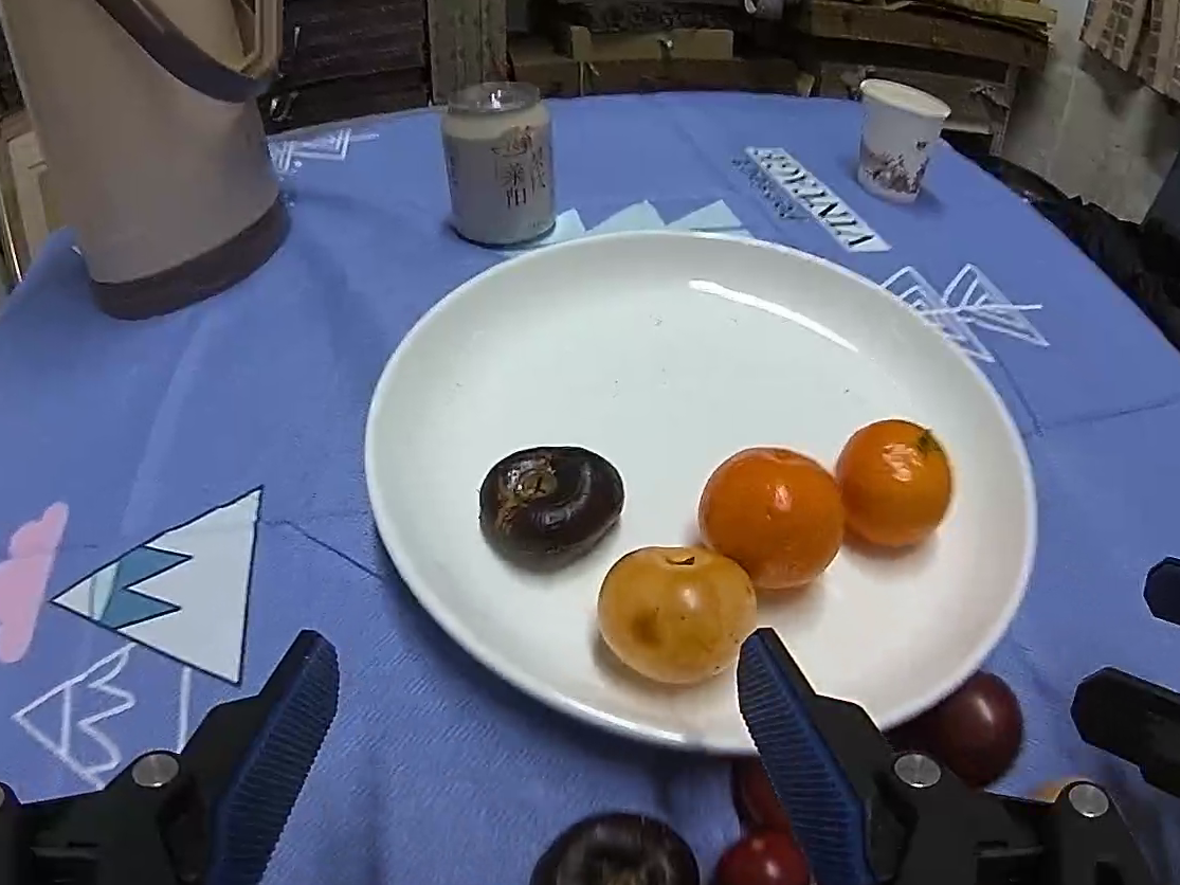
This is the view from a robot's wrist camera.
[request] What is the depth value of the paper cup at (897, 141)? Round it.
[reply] about 0.39 m
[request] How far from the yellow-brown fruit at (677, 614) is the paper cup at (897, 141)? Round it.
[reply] about 0.43 m
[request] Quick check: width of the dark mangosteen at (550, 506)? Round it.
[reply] about 0.05 m
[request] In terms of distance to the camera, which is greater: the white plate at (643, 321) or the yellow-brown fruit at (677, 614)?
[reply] the white plate
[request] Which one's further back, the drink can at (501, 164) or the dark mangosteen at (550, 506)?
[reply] the drink can
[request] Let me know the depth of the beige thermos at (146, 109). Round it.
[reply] about 0.28 m
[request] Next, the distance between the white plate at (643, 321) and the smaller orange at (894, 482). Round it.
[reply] about 0.15 m
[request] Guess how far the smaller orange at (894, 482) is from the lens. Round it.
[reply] about 0.20 m
